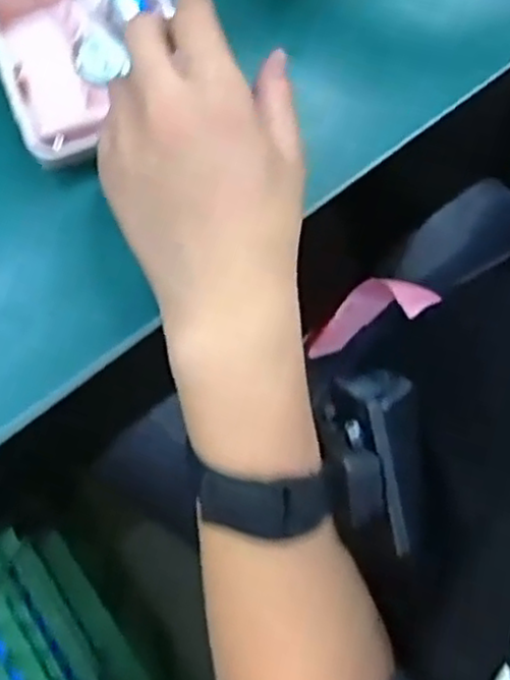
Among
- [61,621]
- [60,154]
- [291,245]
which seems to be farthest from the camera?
[61,621]

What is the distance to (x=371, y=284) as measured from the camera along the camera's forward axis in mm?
634

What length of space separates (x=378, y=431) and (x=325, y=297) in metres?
0.379

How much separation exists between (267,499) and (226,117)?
0.152m

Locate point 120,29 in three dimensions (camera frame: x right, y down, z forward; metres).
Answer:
(-0.075, -0.176, 0.357)

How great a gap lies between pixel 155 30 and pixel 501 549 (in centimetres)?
23.8

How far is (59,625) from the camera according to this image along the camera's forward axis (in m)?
0.575

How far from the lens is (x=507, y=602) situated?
10.51 inches

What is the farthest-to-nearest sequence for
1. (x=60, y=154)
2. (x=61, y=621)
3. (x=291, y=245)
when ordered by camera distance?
1. (x=61, y=621)
2. (x=60, y=154)
3. (x=291, y=245)

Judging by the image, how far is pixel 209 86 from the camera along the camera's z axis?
0.262m

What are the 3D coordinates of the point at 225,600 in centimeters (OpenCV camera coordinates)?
(-1.8, 10.6, 33.3)

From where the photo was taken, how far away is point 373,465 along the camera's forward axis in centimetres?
31.1

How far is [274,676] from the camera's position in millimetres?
324

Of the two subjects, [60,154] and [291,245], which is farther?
[60,154]

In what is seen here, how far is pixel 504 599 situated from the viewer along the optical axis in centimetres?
26.9

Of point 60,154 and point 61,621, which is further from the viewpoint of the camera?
point 61,621

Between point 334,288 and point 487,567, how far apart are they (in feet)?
1.377

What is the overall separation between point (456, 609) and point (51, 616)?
371 millimetres

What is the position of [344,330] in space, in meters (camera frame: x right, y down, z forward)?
(0.071, -0.017, 0.638)

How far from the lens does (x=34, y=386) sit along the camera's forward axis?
1.726 feet

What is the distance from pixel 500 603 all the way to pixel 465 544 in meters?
0.038

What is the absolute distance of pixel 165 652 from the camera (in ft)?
2.886
